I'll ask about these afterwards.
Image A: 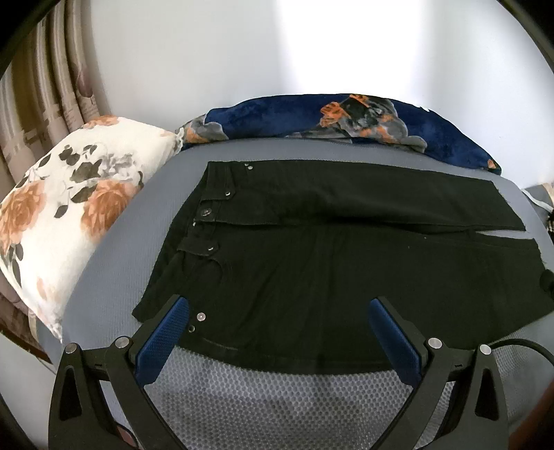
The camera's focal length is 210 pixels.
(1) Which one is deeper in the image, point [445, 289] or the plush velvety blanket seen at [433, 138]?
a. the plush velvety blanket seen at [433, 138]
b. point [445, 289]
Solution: a
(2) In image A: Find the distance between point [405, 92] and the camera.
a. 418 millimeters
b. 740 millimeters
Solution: a
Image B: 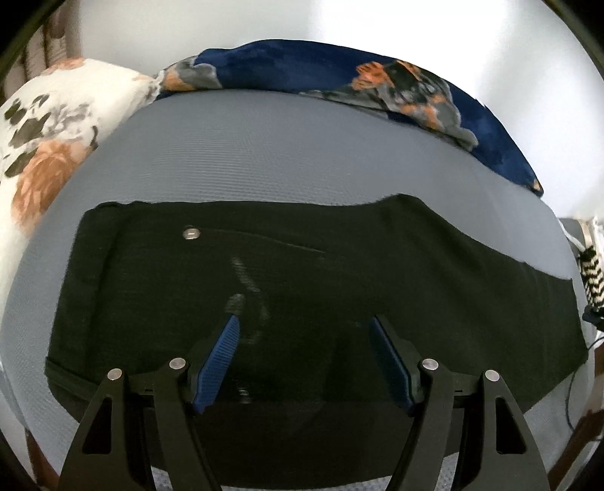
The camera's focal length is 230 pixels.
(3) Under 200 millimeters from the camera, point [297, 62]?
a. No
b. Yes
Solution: a
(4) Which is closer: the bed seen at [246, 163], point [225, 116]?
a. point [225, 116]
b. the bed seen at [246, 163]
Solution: b
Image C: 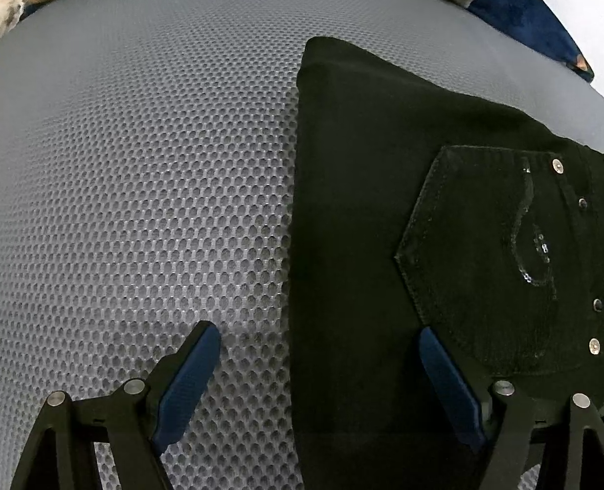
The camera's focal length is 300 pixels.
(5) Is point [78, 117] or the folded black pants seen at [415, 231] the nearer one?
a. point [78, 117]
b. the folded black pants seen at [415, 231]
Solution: b
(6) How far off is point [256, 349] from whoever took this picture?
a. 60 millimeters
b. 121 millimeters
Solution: b
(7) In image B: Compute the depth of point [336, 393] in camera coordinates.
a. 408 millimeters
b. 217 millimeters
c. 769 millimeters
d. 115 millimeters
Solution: d
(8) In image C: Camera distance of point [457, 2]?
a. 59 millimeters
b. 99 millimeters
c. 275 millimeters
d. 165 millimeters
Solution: c
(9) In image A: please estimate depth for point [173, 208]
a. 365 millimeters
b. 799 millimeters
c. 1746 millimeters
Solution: a
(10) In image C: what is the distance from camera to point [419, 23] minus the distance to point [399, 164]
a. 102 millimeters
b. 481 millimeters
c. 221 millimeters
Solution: a
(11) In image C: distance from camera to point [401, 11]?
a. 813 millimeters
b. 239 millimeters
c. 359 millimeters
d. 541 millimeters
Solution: b
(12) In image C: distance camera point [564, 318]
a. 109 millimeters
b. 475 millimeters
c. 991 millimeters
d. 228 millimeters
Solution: a
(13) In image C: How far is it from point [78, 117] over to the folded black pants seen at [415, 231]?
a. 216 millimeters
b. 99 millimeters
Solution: a
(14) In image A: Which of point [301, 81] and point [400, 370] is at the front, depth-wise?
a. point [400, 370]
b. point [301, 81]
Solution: a
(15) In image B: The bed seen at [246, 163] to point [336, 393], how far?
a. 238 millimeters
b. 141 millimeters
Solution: a
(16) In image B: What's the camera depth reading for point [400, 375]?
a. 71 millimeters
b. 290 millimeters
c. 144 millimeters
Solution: a
